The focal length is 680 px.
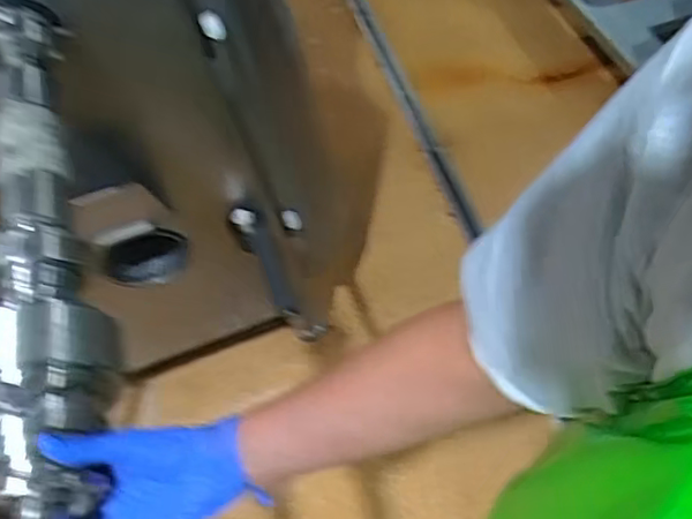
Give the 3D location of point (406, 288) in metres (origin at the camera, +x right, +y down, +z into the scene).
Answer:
(0.155, 0.070, 1.712)

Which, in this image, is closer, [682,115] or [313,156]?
[682,115]

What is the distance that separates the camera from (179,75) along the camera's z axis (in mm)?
1012

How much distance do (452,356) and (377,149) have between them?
1.348 meters

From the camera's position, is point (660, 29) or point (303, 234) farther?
point (660, 29)

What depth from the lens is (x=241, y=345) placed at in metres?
1.580

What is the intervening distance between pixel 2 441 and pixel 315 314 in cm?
112.5

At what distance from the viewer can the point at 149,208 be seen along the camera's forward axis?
1.081 m

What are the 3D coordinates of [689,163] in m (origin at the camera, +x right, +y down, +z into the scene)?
(0.104, -0.029, 0.196)

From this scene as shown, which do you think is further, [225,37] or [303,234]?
[303,234]

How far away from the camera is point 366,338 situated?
1.651m

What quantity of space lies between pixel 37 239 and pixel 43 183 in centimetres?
10.2

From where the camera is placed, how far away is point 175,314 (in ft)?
4.522

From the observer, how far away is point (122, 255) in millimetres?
1231

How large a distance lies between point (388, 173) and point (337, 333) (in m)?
0.414

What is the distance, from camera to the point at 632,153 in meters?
0.219

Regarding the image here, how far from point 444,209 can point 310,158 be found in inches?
17.72

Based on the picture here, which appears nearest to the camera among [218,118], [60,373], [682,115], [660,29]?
[682,115]

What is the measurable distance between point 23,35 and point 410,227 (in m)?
1.067

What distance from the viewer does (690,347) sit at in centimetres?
21.0

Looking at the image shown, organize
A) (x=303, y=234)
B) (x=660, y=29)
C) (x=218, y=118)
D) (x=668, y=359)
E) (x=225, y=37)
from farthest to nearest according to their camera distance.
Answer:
(x=660, y=29)
(x=303, y=234)
(x=218, y=118)
(x=225, y=37)
(x=668, y=359)

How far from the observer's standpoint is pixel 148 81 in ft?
3.333

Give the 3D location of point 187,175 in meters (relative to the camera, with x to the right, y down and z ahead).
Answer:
(-0.261, -0.143, 1.159)
